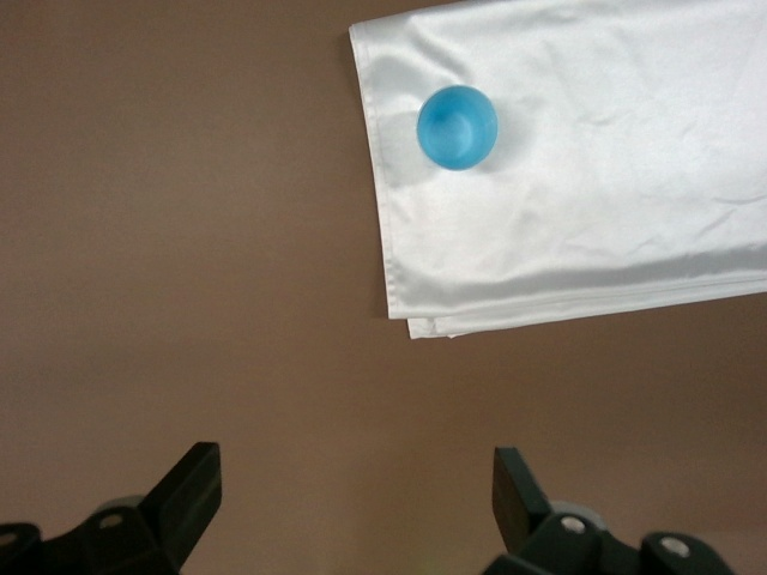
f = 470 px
lens-to-white cloth @ column 616, row 198 distance: 51 centimeters
width of the blue cup @ column 457, row 119: 8 centimeters
distance from camera to the blue cup @ column 457, row 119: 44 centimeters
